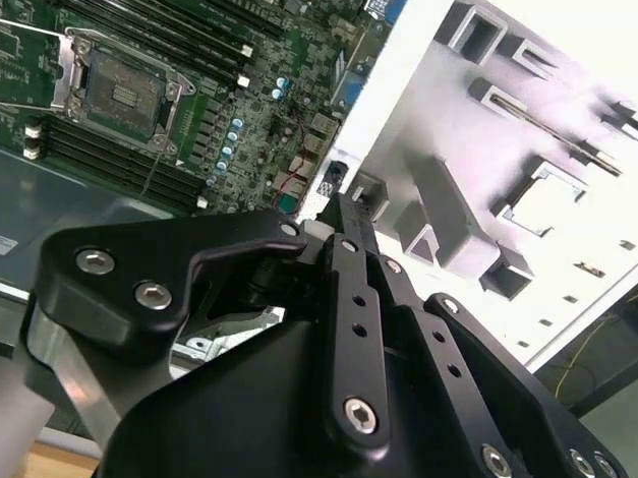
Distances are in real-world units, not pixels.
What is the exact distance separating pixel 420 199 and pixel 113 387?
1.140 feet

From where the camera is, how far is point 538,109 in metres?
0.332

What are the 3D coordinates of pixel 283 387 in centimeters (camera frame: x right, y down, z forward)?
(-0.6, 2.6, 7.1)

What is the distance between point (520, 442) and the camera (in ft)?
0.283

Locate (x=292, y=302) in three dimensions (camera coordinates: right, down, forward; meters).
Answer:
(-0.007, 0.018, 0.112)

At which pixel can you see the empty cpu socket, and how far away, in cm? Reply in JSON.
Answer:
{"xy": [121, 93], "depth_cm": 32.3}

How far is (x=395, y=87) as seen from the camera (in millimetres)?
173

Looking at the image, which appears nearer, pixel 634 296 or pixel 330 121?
pixel 330 121

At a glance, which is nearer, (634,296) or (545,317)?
(545,317)

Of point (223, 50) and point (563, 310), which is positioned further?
point (563, 310)

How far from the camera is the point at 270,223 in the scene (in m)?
0.110

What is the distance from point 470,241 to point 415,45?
0.405 ft

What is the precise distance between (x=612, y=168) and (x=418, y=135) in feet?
0.531

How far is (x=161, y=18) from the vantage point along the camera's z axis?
294mm

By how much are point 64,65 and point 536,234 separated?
42.9 centimetres

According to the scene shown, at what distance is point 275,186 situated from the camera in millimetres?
332

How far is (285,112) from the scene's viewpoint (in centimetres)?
32.9

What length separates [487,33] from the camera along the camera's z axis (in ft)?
0.913
